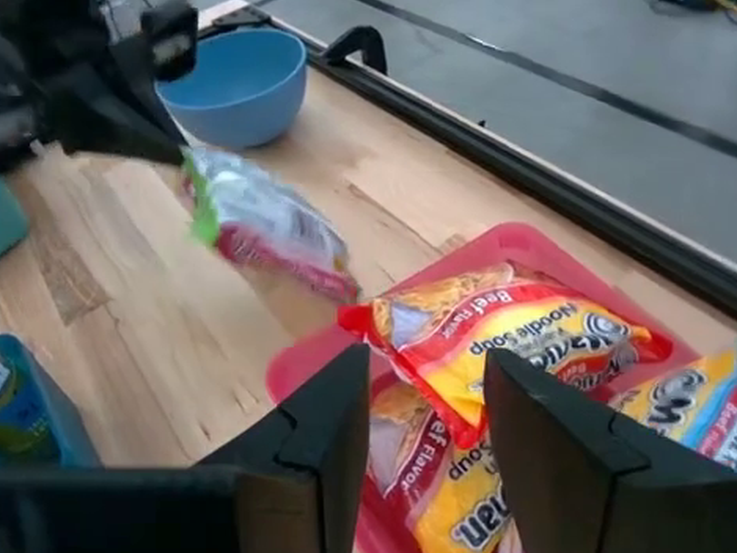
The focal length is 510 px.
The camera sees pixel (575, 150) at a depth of 182 centimetres.
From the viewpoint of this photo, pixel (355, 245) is 42 centimetres away.
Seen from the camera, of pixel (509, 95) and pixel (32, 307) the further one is pixel (509, 95).
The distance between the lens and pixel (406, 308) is 28 centimetres.
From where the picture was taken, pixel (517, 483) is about 8 centimetres away.
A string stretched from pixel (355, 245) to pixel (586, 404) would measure 35 centimetres.
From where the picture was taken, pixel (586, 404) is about 8 centimetres away.
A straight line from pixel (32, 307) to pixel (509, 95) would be 203 centimetres long.
